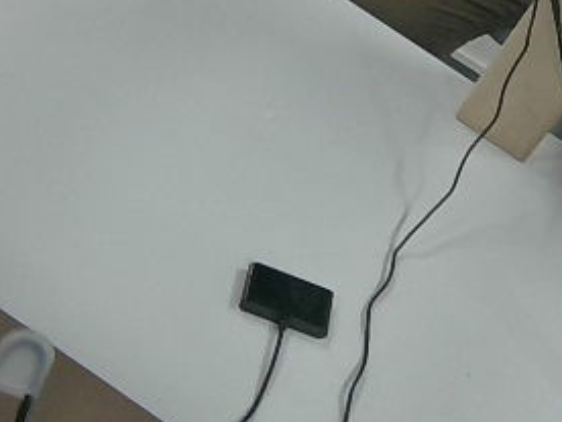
Q: How far into the scene is the surface at 499,153, counting from the camera? Use a full sentence.
A: The camera sees the surface at 499,153 at a depth of 102.8 centimeters.
Q: How far off is the surface at 196,333 from whoever took this picture? Use a full sentence.
A: The camera's distance to the surface at 196,333 comes out to 70.8 centimeters.
Q: How far is the surface at 444,37 from where the picture was taken? Use a full sentence.
A: The camera sees the surface at 444,37 at a depth of 123.4 centimeters.
Q: How far do you reckon the surface at 499,153 is from the surface at 5,80? Use a full sentence.
A: The straight-line distance between the surface at 499,153 and the surface at 5,80 is 52.4 centimeters.
Q: Does the surface at 5,80 lie farther from the camera than the surface at 493,90? Answer yes or no.
A: no
